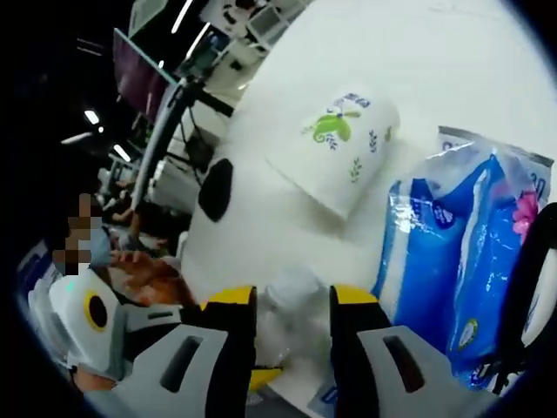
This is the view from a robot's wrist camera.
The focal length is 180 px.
Distance of the cup at (339, 152) relative to the point at (304, 337)?
Approx. 14.0cm

Tell me the distance between the camera and the cup at (339, 152).
Approx. 9.1cm

How far are the point at (410, 187) and the point at (361, 63) from each other?
Approx. 19.1cm

Compare the depth of the point at (304, 337) and the point at (256, 64). Which is farther?
The point at (256, 64)

